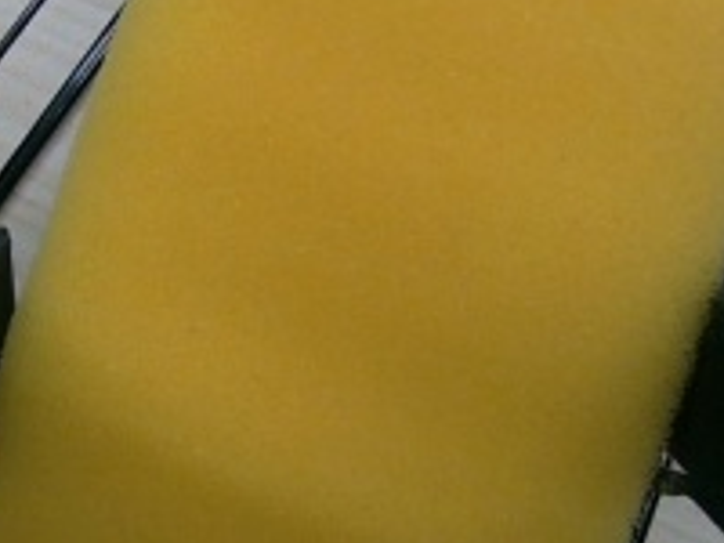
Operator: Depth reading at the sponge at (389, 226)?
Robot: 3.2 inches
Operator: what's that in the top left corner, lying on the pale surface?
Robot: Thin, dark, straight bars or strips running diagonally, but I can't tell what they belong to.
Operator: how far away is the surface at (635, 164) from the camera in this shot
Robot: 3.2 inches
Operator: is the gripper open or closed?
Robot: Can't tell, the view is mostly blocked.
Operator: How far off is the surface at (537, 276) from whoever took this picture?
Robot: 3.2 inches
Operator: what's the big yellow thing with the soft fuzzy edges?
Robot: It looks like a sponge or foam block, seen very close up.
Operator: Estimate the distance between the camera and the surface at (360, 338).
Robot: 3.2 inches
